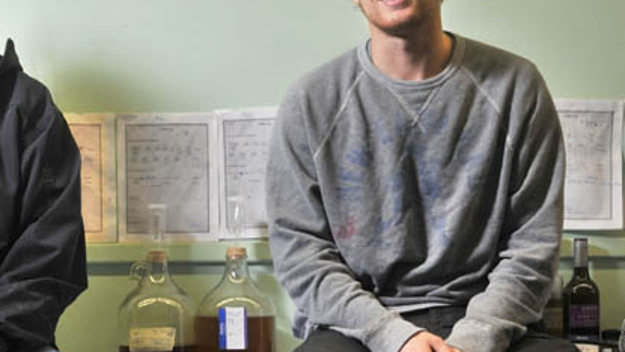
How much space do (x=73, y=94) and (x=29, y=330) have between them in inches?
25.7

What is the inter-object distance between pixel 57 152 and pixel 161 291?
371mm

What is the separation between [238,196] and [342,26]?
0.41 m

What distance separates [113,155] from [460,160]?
747 millimetres

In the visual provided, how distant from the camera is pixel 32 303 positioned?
1.73 m

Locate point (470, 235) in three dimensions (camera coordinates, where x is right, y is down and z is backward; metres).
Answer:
(0.26, 0.10, -1.84)

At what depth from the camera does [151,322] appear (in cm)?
209

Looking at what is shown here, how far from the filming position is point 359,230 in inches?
72.4

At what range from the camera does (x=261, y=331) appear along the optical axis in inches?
82.6

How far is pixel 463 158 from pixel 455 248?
0.51 feet

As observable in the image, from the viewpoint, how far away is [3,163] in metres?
1.83

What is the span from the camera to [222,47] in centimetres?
224

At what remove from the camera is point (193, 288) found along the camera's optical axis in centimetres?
222

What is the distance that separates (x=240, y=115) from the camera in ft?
7.34

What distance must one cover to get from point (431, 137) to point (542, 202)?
209 millimetres

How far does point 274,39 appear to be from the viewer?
2248 mm

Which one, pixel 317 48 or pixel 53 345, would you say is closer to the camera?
pixel 53 345

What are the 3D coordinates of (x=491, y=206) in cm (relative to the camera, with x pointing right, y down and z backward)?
(29, 5, -185)

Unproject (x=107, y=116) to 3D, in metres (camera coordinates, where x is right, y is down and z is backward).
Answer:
(-0.42, -0.12, -2.22)

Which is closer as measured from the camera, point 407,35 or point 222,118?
point 407,35

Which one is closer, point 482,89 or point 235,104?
point 482,89
